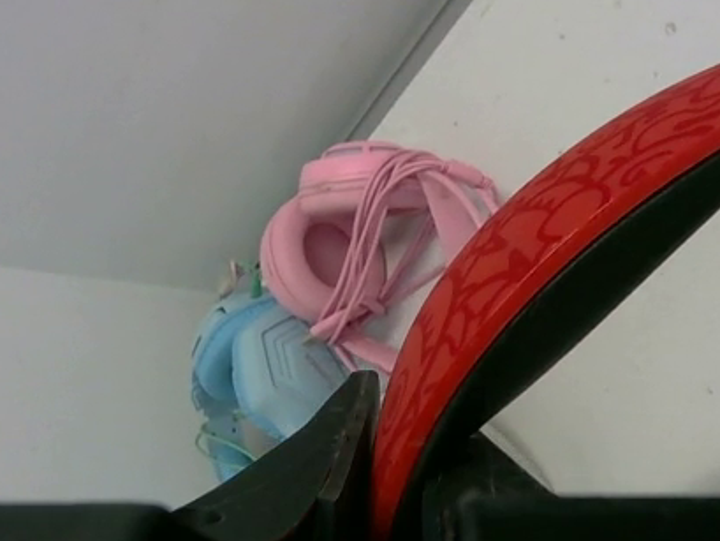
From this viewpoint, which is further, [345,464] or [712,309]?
[712,309]

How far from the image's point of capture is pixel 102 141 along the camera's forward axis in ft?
2.143

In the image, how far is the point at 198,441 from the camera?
0.665 metres

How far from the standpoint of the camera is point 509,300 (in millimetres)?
82

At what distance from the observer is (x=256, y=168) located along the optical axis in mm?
725

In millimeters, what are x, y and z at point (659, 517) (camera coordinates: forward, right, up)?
(33, 15, -12)

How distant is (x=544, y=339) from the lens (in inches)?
3.41

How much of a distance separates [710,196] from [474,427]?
1.66 inches

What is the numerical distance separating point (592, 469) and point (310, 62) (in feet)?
1.423

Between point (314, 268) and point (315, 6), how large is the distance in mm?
233

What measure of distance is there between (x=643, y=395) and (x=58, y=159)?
1.780ft

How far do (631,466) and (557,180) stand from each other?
33.1cm

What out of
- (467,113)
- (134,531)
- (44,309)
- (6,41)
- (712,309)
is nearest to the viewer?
(134,531)

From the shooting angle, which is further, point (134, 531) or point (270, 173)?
point (270, 173)

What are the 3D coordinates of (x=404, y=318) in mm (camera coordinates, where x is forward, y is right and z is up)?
(546, 36, -38)

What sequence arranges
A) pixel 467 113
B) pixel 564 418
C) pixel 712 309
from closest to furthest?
pixel 712 309 < pixel 564 418 < pixel 467 113

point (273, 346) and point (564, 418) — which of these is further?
point (273, 346)

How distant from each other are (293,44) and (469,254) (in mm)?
567

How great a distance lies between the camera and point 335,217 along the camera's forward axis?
0.508 meters

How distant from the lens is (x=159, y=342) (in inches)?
30.60

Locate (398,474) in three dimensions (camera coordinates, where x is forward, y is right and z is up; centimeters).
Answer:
(8.7, 0.5, -2.6)

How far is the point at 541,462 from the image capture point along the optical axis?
423mm

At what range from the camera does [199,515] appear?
73 millimetres
